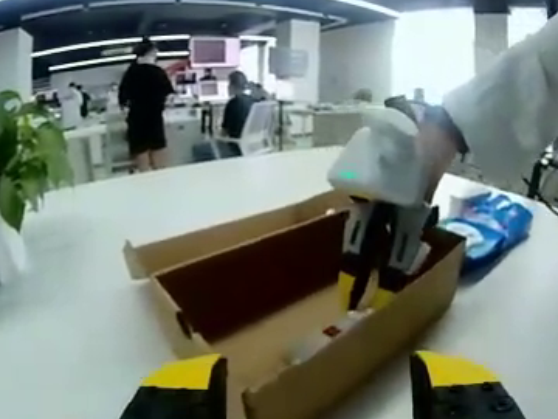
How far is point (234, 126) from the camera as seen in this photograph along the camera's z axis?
2.88m

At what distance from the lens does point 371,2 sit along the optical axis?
14.859ft

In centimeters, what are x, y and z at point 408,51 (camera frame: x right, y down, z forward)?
(214.5, -273.3, 484.3)

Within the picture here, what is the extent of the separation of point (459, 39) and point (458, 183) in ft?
15.61

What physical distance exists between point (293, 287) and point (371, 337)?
159 millimetres

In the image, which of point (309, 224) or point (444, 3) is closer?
point (309, 224)

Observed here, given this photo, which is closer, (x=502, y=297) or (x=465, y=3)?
(x=502, y=297)

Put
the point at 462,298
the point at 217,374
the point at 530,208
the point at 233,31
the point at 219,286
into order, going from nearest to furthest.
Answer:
the point at 217,374
the point at 219,286
the point at 462,298
the point at 530,208
the point at 233,31

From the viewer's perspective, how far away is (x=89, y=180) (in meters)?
2.75

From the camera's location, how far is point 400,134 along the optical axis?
0.23 metres

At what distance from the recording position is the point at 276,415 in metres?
0.18

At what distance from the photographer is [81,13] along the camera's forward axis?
385.4 cm

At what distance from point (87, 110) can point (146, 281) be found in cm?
552.0

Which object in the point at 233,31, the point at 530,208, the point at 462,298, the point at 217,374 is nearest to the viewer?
the point at 217,374

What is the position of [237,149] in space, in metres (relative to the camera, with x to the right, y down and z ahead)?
(-0.378, -0.538, 2.926)

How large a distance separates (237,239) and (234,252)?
0.549 feet

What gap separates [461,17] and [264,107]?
12.429ft

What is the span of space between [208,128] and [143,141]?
81.0 cm

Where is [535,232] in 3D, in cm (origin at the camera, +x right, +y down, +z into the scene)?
(51.6, 4.5, 51.3)

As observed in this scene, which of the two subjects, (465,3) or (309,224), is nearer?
(309,224)

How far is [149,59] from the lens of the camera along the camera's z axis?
8.127ft

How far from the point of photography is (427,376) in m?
0.09

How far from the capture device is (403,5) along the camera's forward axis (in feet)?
14.74
